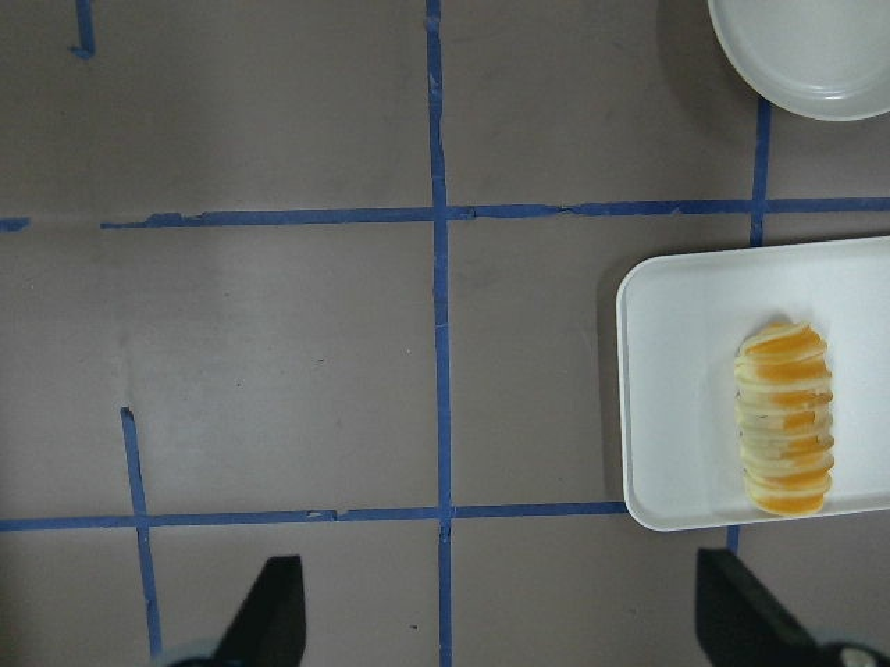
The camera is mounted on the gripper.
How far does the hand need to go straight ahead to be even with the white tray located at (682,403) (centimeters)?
around 34.7 cm
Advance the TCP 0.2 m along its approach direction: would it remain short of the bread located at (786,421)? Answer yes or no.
yes
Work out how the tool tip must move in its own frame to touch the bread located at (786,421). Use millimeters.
right by 233 mm, down by 41 mm, forward by 308 mm
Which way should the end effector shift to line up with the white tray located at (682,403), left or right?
right
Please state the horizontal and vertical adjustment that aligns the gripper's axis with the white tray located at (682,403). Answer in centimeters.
right by 17.1 cm, down by 3.6 cm
